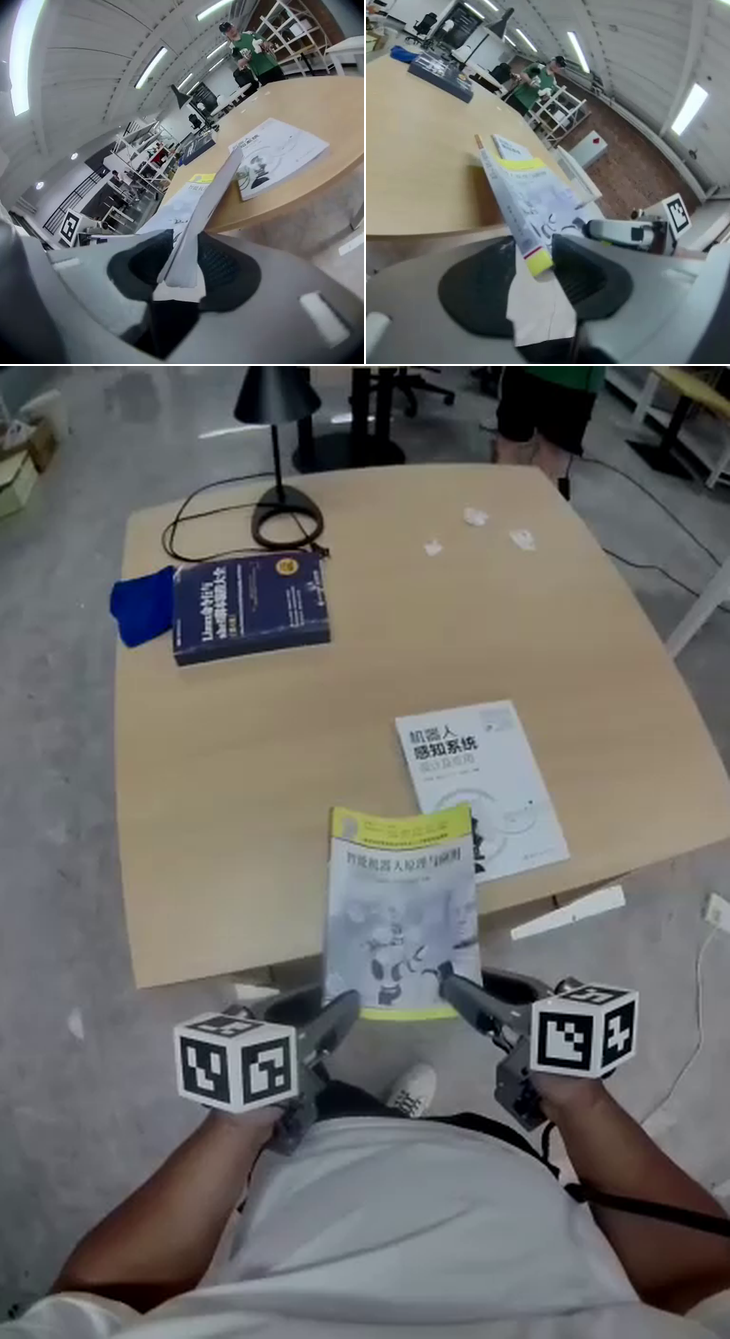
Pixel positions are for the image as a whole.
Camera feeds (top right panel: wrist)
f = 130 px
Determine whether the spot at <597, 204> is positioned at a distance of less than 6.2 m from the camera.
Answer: Yes
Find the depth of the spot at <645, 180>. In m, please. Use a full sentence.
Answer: Looking through the camera, the spot at <645, 180> is about 2.99 m away.
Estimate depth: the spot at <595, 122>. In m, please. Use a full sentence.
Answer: Seen from the camera, the spot at <595, 122> lies at a depth of 3.68 m.
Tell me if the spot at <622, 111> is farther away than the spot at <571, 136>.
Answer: No
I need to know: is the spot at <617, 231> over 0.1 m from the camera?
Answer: Yes
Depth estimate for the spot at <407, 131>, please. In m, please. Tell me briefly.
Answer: The camera depth at the spot at <407, 131> is 0.15 m.
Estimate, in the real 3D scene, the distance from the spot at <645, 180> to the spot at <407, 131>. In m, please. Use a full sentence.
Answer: The estimated distance from the spot at <407, 131> to the spot at <645, 180> is 3.87 m.
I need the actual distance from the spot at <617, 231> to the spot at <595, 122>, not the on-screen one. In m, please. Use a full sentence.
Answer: The Euclidean distance from the spot at <617, 231> to the spot at <595, 122> measures 4.17 m.
